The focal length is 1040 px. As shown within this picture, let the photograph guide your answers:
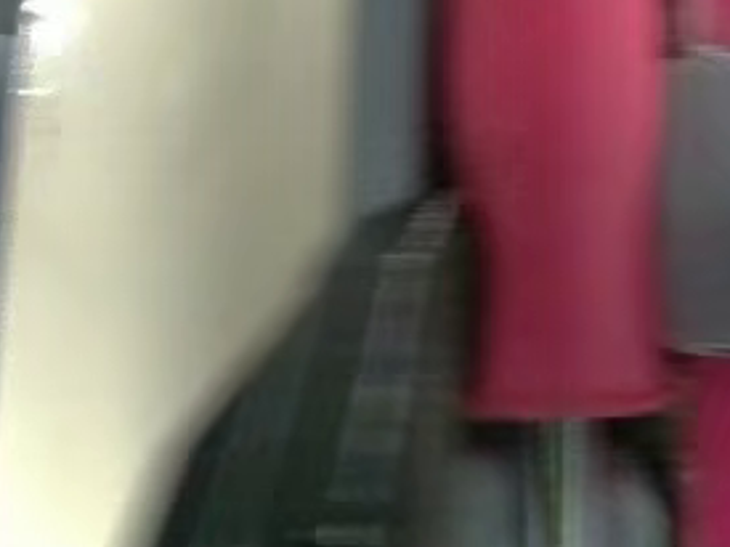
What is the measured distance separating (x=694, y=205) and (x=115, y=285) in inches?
2.77

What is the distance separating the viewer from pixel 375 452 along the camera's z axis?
0.06 metres

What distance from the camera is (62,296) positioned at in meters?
0.13

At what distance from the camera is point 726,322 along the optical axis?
0.10m

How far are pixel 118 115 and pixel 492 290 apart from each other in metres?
0.06

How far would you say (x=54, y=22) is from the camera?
0.443 feet

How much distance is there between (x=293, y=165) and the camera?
0.410 ft

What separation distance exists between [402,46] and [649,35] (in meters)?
0.03

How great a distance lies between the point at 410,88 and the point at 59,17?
0.176ft

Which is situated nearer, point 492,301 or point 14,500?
point 492,301

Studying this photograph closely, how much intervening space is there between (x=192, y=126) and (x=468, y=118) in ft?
0.14

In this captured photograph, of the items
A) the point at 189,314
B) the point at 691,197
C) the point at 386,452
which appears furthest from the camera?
the point at 189,314

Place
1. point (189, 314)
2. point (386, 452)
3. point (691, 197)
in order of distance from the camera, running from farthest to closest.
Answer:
point (189, 314), point (691, 197), point (386, 452)

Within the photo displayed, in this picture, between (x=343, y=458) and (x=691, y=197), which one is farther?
(x=691, y=197)

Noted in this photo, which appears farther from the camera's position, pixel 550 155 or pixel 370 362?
pixel 550 155

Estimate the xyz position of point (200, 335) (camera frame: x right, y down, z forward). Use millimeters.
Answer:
(-19, 7, 128)

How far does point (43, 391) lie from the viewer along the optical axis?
0.438 ft

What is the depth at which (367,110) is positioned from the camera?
107mm

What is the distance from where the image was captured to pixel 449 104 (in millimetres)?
104

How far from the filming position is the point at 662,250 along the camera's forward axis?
0.10 meters

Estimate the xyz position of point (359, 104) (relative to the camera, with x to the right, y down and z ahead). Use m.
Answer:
(0.000, -0.018, 0.108)

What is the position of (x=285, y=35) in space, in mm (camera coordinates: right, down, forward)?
(-9, -29, 126)
